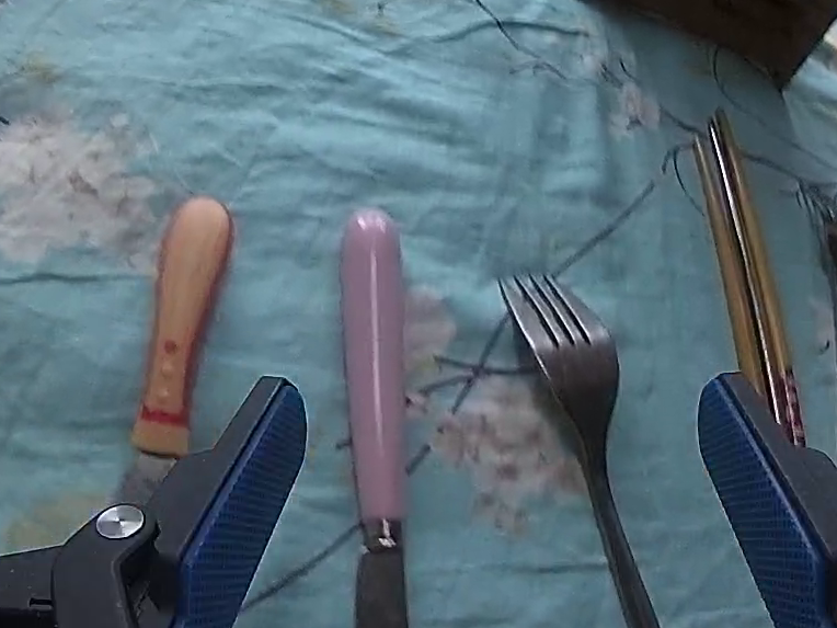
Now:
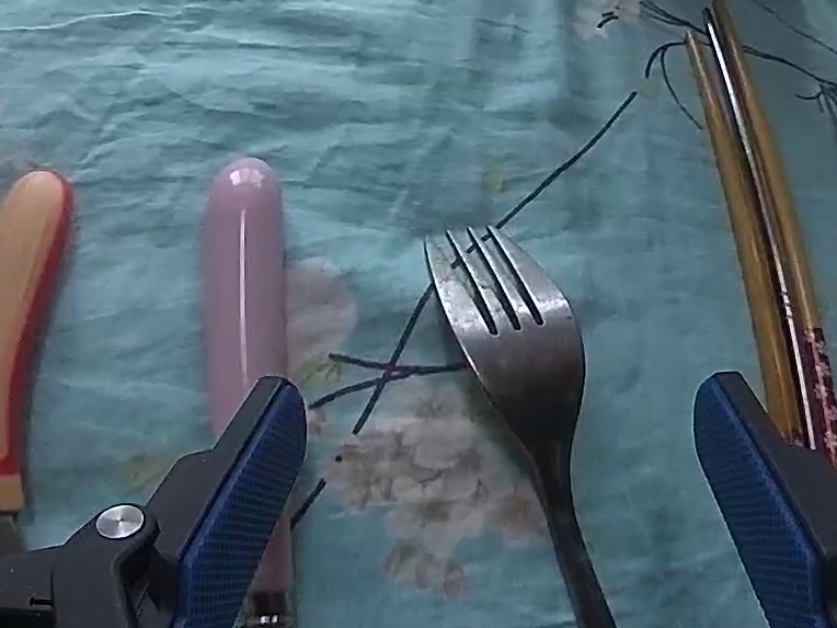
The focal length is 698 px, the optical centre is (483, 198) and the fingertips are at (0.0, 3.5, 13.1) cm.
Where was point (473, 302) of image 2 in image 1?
[540, 325]
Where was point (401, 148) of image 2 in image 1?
[481, 212]
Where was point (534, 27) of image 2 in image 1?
[578, 127]
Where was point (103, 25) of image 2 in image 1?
[242, 89]
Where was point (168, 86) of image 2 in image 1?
[302, 146]
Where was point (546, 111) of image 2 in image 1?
[588, 193]
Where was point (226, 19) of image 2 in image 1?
[342, 98]
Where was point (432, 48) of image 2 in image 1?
[503, 138]
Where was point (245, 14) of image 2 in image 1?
[358, 96]
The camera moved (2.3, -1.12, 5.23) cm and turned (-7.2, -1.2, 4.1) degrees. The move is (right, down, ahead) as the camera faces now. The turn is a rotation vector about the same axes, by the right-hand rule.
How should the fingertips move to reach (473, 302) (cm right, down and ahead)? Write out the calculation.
Match in image 1: (540, 325)
Lens distortion: small
Without the rotation = (540, 325) rotated by (7.2, 1.2, -4.1) degrees = (560, 231)
Parallax in x = 560 - 473 = 87 px
Pixels from centre = 560 - 483 = 77 px
Depth = (focal length · move right - pixels from centre · move ahead) / parallax = (698 · 2.3 - 77 · 5.23) / 87 = (1605.4 - 402.71) / 87 = 1202.69 / 87 = 13.8 cm
Right of the camera = (x - centre x) · depth / focal length = (473 - 483) · 13.8 / 698 = -0.2 cm
Down from the camera = (y - centre y) · depth / focal length = (302 - 198) · 13.8 / 698 = 2.1 cm
From the fingertips = (right, down, depth) - fingertips = (-0.2, 2.1, 13.8) - (0.0, 3.5, 13.1) = (-0.2, -1.4, 0.7) cm
If I closed now, would that point be between the fingertips? maybe
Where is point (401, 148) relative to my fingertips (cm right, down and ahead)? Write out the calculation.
Match in image 1: (481, 212)
Lens distortion: small
Without the rotation = (481, 212) rotated by (7.2, 1.2, -4.1) degrees = (494, 124)
Parallax in x = 494 - 401 = 93 px
Pixels from centre = 494 - 483 = 11 px
Depth = (focal length · move right - pixels from centre · move ahead) / parallax = (698 · 2.3 - 11 · 5.23) / 93 = (1605.4 - 57.53) / 93 = 1547.87 / 93 = 16.6 cm
Right of the camera = (x - centre x) · depth / focal length = (401 - 483) · 16.6 / 698 = -2.0 cm
Down from the camera = (y - centre y) · depth / focal length = (148 - 198) · 16.6 / 698 = -1.2 cm
From the fingertips = (right, down, depth) - fingertips = (-2.0, -1.2, 16.6) - (0.0, 3.5, 13.1) = (-2.0, -4.7, 3.5) cm
If I closed now, would that point be between the fingertips? no
